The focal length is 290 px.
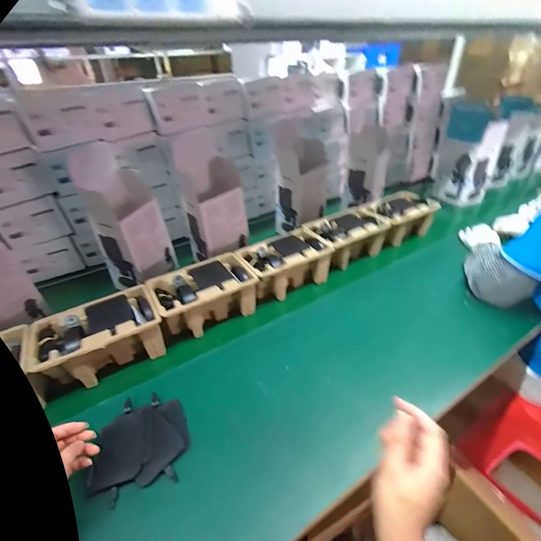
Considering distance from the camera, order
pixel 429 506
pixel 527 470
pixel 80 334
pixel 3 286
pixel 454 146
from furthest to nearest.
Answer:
pixel 454 146 → pixel 527 470 → pixel 3 286 → pixel 80 334 → pixel 429 506

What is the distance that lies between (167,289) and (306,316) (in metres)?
0.339

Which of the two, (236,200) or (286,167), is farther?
(286,167)

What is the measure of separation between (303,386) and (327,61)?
1.856 meters

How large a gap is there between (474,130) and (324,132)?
2.072 ft

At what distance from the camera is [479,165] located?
1086 mm

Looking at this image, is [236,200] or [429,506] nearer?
[429,506]

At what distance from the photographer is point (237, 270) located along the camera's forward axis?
721mm

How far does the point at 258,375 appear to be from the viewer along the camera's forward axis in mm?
743

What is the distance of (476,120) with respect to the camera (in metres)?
1.163

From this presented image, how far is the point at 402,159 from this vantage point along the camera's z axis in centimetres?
135.4

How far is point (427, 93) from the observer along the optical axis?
3.993 ft

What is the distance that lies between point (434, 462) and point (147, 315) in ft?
1.795

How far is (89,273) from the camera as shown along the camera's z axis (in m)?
0.924

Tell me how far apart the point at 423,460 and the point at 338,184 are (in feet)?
3.654

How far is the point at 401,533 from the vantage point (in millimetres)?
274

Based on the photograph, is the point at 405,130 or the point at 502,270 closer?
the point at 502,270

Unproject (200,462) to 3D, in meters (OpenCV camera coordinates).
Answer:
(-0.164, 0.448, 0.688)

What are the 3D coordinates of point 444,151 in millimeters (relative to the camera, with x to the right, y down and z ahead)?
(758, -518, 1285)

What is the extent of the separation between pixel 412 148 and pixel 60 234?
1.361m

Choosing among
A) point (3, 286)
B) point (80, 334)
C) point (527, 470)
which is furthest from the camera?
point (527, 470)

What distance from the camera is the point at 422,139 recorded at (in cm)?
133.0

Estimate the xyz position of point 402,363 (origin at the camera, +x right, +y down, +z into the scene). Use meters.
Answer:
(0.319, 0.225, 0.711)
